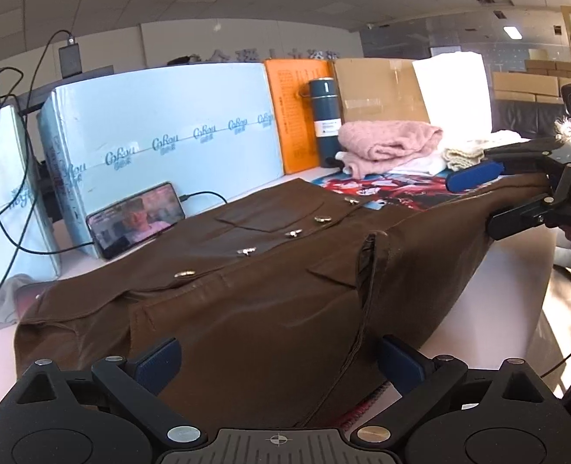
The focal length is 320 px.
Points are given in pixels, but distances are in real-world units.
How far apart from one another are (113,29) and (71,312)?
437.7 centimetres

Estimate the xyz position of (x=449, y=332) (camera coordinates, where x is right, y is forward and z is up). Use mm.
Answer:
(115, 197, -68)

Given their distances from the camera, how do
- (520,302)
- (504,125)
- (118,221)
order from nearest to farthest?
1. (520,302)
2. (118,221)
3. (504,125)

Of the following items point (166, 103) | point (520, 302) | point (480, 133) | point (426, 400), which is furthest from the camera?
point (480, 133)

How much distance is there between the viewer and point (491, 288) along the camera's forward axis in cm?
22.9

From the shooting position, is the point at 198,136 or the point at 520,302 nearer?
the point at 520,302

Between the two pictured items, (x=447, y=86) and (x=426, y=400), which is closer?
(x=426, y=400)

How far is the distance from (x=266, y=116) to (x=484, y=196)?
1.904ft

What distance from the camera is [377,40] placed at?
520.5 centimetres

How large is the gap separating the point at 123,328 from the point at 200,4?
4292 millimetres

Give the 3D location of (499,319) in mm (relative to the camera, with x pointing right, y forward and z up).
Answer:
(159, 195, -61)

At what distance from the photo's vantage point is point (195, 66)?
525mm

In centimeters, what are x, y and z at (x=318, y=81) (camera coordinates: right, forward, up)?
(7.5, 68.9, 34.9)

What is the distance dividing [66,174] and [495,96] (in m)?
2.218

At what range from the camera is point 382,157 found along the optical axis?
0.575 m

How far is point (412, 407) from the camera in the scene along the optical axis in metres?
0.066

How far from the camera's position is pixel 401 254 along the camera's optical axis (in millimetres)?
131

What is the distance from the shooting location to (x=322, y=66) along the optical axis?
76.0 centimetres

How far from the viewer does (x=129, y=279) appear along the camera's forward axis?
30.3cm

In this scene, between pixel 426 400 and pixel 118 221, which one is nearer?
pixel 426 400

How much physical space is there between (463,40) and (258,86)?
570.5 centimetres

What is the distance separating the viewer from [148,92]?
0.462 meters

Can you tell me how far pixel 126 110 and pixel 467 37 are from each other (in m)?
6.011
